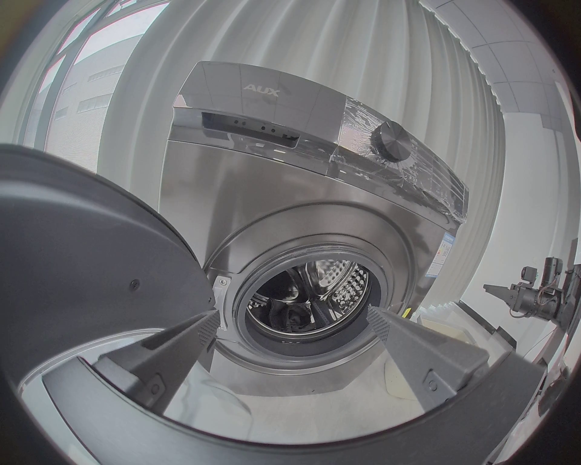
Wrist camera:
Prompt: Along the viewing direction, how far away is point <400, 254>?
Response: 10.0 in

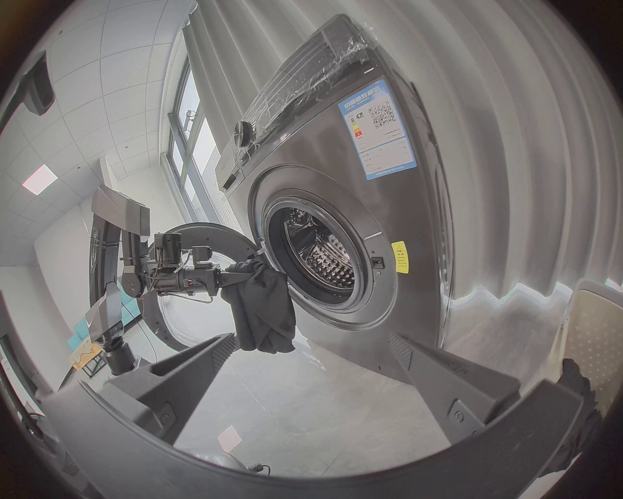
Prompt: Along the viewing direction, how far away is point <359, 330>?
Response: 16.0 in

